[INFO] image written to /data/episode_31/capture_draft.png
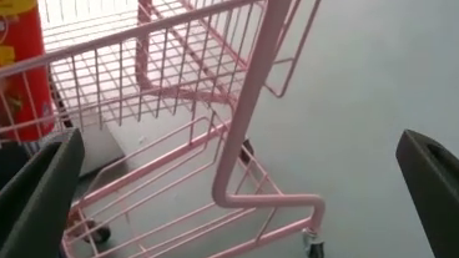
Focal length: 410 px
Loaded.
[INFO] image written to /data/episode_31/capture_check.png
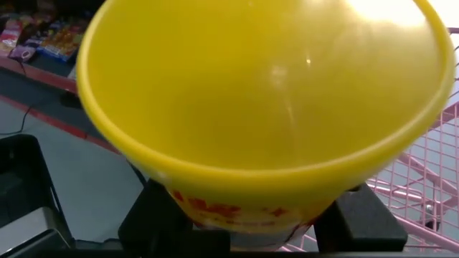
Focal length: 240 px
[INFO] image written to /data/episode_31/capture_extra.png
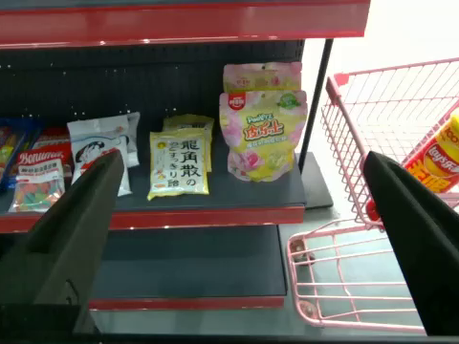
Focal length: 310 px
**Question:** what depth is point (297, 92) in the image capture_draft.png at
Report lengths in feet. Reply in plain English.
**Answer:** It's roughly 5.0 ft from the lens.

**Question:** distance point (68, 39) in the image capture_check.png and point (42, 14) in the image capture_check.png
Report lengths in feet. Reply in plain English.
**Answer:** About 1.0 ft apart.

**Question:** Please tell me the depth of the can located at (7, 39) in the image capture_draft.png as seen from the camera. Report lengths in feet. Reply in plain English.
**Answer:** I'd estimate 1.3 ft.

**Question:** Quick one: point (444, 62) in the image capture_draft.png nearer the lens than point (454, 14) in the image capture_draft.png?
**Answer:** Yes

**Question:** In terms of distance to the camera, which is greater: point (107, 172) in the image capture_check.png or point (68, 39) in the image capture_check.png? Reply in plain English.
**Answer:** Looks like point (107, 172) in the image capture_check.png.

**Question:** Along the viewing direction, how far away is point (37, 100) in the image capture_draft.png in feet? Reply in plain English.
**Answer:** It's 1.5 ft away.

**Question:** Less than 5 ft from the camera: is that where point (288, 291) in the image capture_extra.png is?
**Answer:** Yes

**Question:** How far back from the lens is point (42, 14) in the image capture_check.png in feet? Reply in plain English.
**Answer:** Point (42, 14) in the image capture_check.png sits about 3.1 ft away.

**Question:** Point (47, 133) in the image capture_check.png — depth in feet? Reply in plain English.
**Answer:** Depth: 4.1 ft.

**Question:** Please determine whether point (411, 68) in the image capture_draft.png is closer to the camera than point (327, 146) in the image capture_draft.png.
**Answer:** No

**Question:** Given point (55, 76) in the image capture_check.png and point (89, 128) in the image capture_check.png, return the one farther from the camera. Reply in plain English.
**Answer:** My answer is point (89, 128) in the image capture_check.png.

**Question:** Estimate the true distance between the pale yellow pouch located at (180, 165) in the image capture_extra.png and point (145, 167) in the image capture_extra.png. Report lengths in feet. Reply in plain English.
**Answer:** The distance is about 0.3 ft.

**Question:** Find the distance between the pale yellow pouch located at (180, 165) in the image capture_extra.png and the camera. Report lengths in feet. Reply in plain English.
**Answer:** I'd estimate 2.3 ft.

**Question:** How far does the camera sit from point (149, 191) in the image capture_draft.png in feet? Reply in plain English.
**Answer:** Somewhere near 3.9 ft.

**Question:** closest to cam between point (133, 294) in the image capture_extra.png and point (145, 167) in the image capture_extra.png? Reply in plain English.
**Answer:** Point (145, 167) in the image capture_extra.png is the nearer one.

